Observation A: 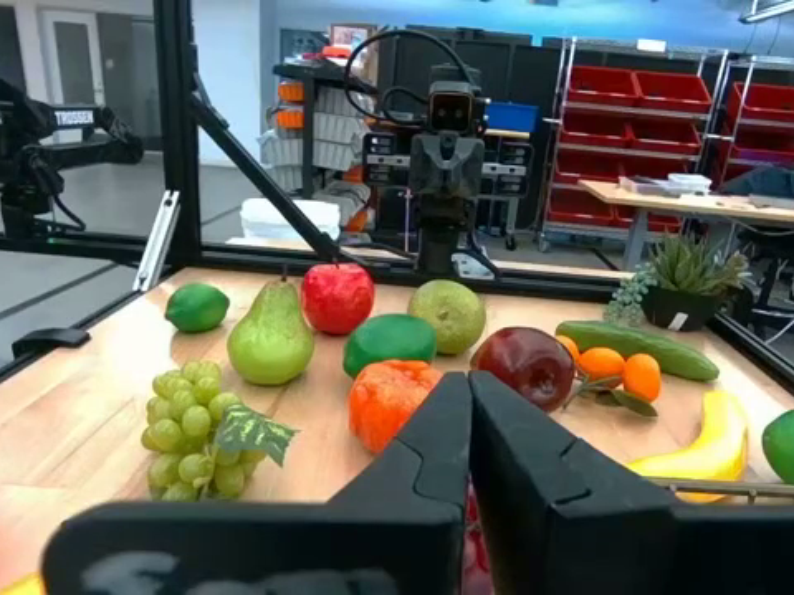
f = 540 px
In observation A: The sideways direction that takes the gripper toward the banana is right.
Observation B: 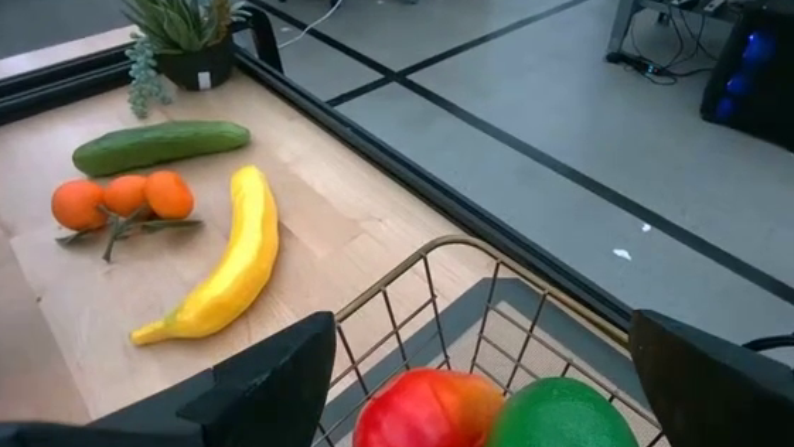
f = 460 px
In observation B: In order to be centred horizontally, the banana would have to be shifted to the right.
